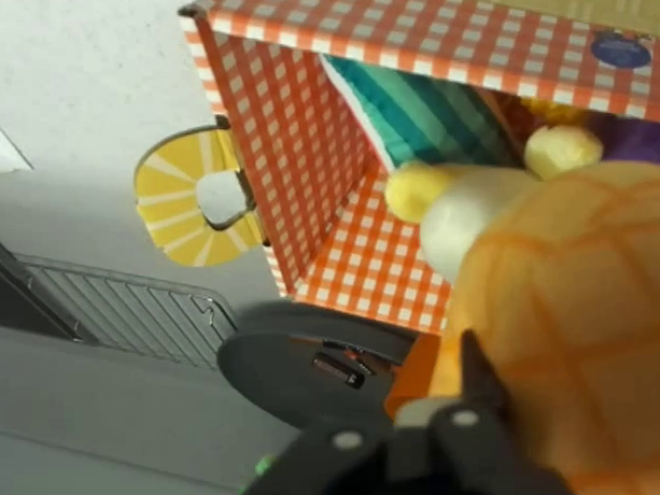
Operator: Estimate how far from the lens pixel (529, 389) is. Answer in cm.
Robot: 13.5
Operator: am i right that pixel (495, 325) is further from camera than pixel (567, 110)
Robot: no
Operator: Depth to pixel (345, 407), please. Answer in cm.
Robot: 72.3
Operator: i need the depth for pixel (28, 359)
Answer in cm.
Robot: 92.0
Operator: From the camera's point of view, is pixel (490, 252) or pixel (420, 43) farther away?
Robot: pixel (420, 43)
